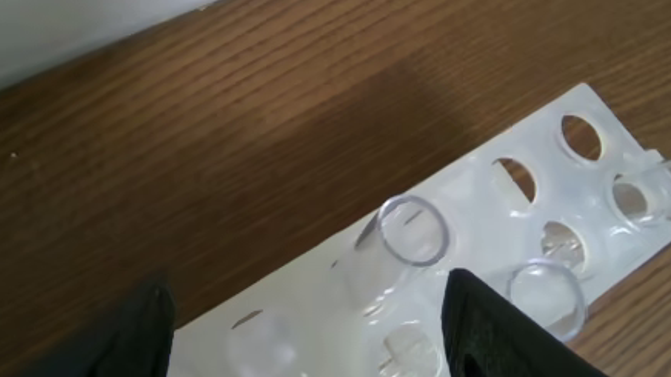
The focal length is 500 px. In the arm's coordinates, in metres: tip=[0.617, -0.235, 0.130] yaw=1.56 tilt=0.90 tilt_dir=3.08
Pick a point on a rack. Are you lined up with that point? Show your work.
Rack: at (499, 220)
Where the gripper would land, going straight down: (296, 311)
Error right in the image: about 0.060 m
Error up in the image: about 0.028 m
Image right, in the arm's axes = (cos(yaw), sin(yaw)) = (cos(1.56), sin(1.56)) = (0.011, 1.000)
Image up, in the arm's axes = (-sin(yaw), cos(yaw)) = (-1.000, 0.011)
Move = error right * image right + error up * image up = 0.060 * (0.011, 1.000) + 0.028 * (-1.000, 0.011) = (-0.027, 0.060) m
Target = tip + move = (0.617, -0.235) + (-0.027, 0.060) = (0.590, -0.175) m
Distance to move = sqrt((-0.027)^2 + 0.060^2) = 0.066 m
Lined up (within 0.02 m)? 0.066 >= 0.02, so no
